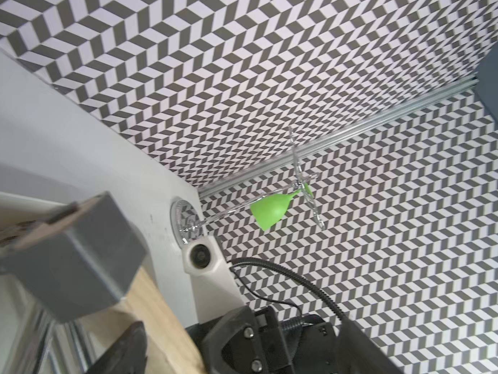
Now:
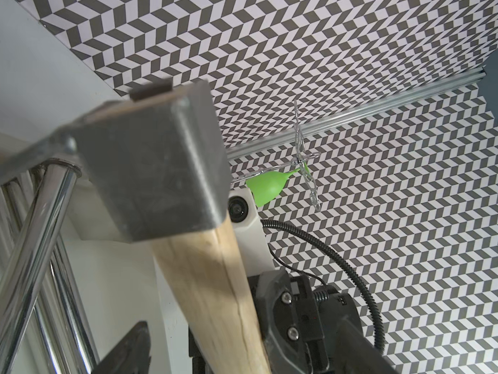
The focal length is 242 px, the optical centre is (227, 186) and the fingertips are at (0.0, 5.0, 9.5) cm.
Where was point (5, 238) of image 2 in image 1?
[24, 292]
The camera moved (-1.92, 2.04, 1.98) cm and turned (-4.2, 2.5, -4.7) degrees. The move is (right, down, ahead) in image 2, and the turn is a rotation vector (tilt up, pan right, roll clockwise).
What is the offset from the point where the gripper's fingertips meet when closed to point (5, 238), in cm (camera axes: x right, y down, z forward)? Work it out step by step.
Same point in image 1: (24, 292)
Lens distortion: small, but non-square pixels can throw off triangulation
Depth: about 21.9 cm
Right of the camera: about -20.3 cm
Down from the camera: about 4.4 cm
Offset = (right, down, depth) - fingertips = (-20.3, 4.4, 21.9) - (0.0, 5.0, 9.5) = (-20.3, -0.6, 12.4) cm
Between the fingers? no
